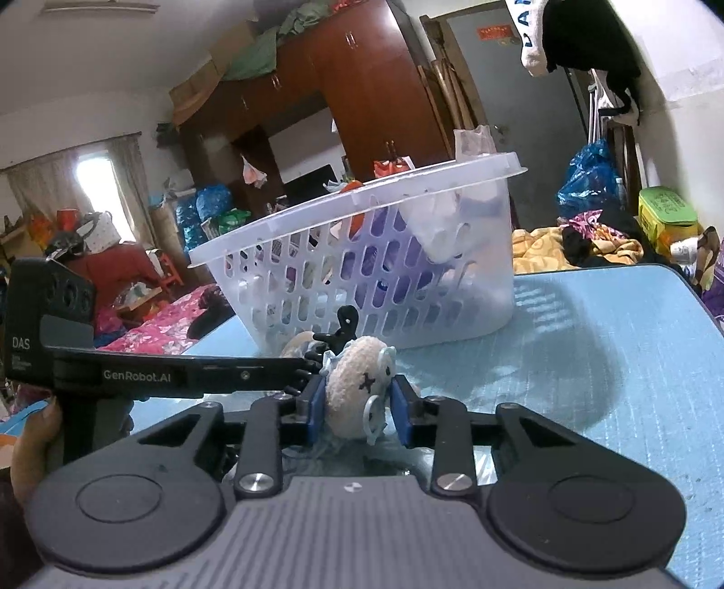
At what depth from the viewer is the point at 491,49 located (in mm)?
1839

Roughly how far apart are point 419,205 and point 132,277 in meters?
3.152

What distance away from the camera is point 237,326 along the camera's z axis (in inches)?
18.16

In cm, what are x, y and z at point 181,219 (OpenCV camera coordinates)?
(-179.0, -83.5, 302.0)

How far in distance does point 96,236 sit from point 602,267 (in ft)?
10.942

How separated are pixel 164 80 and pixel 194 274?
100.40 inches

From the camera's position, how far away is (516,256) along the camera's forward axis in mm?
1030

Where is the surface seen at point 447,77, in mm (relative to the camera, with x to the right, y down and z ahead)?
(701, -1777, 2181)

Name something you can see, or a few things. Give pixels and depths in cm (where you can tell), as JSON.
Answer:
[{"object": "blue table", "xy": [611, 354], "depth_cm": 16.9}, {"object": "clip", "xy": [342, 333]}, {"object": "basket", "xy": [385, 254], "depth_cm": 22.9}]

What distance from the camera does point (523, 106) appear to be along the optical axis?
1.960 m

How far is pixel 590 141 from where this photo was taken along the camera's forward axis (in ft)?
4.317

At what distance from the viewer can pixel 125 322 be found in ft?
7.623

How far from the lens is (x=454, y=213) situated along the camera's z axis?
20.2 centimetres

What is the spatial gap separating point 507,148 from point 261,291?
2.509 m

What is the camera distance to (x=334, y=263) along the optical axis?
240mm

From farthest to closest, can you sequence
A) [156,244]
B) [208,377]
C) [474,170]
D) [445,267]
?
[156,244], [445,267], [474,170], [208,377]

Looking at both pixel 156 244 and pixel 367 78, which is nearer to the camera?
pixel 367 78

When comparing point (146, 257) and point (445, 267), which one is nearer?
point (445, 267)
